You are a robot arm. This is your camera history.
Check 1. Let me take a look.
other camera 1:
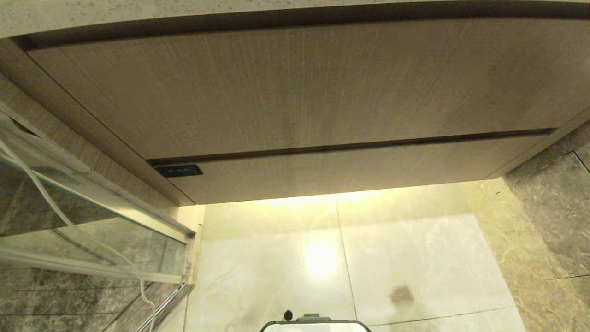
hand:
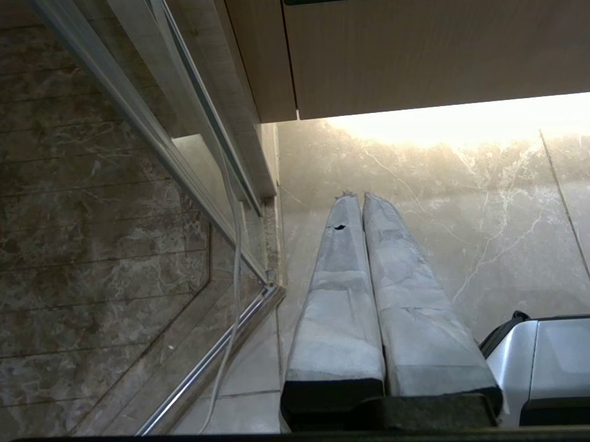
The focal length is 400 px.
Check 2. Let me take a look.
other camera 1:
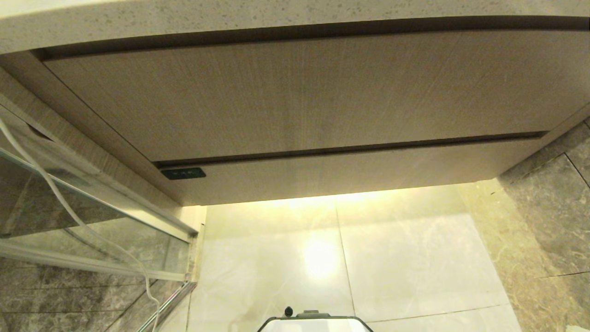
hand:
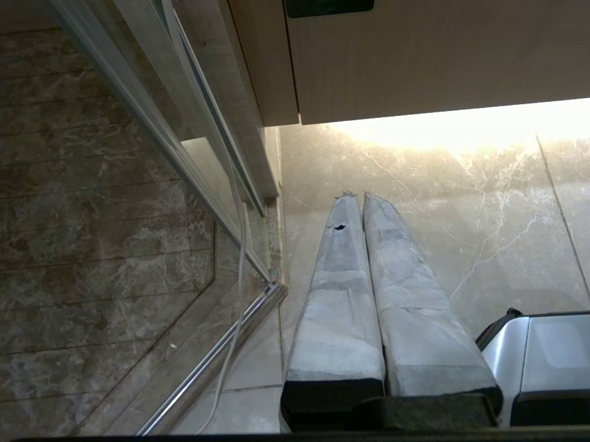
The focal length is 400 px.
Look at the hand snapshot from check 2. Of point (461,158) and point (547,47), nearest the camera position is point (547,47).
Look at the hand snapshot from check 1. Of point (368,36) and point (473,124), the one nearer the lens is point (368,36).
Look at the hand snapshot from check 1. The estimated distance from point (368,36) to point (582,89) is 35.8 centimetres.
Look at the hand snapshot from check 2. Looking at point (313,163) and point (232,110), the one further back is point (313,163).
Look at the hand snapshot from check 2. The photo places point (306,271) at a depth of 76.6 centimetres.
